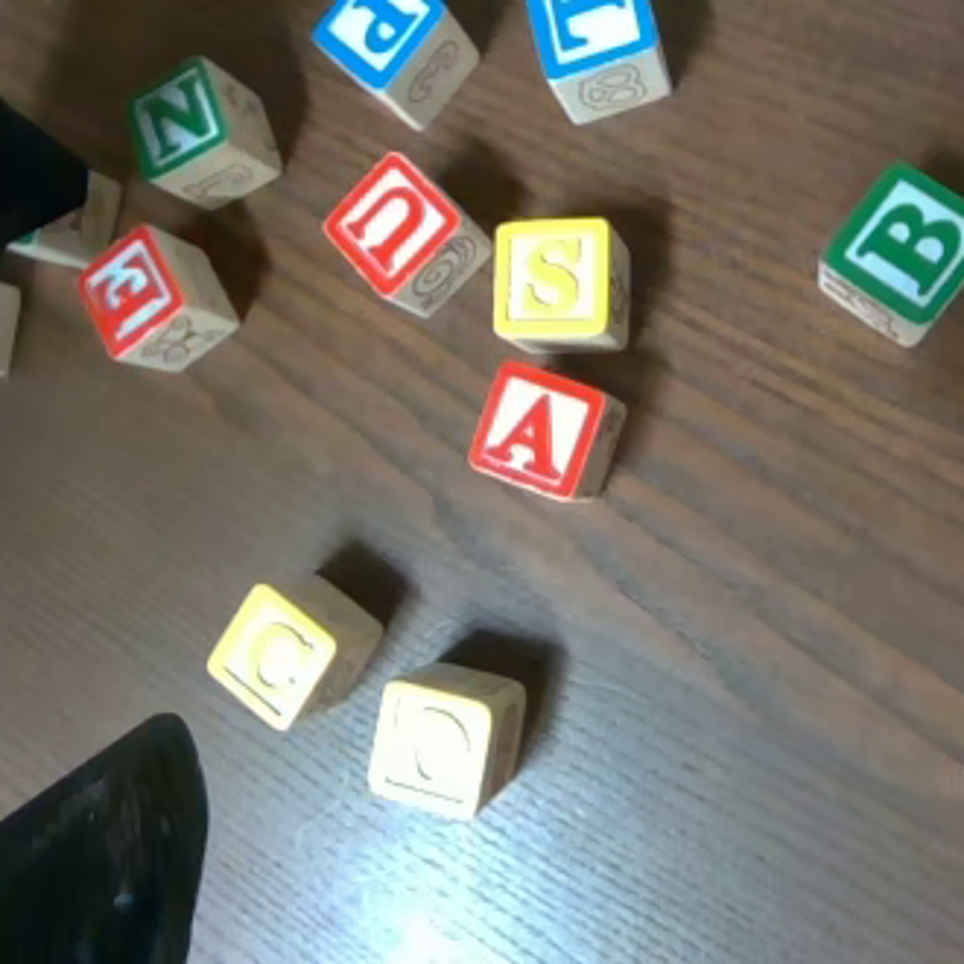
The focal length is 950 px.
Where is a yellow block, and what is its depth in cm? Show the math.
Location: (448, 728)
Opposite edges: (434, 811), (461, 667)
Size in the image = √((461 - 434)² + (811 - 667)²) = 147 px
Actual size ≈ 3.7 cm
Depth = focal length × actual size / size in the image = 950 × 3.7 / 147 = 23.9 cm
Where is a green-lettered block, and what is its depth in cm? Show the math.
Location: (909, 246)
Opposite edges: (853, 216), (957, 290)
Size in the image = √((957 - 853)² + (290 - 216)²) = 128 px
Actual size ≈ 3.0 cm
Depth = focal length × actual size / size in the image = 950 × 3.0 / 128 = 22.3 cm
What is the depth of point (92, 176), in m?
0.296
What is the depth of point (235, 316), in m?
0.298
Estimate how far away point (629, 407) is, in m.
0.264
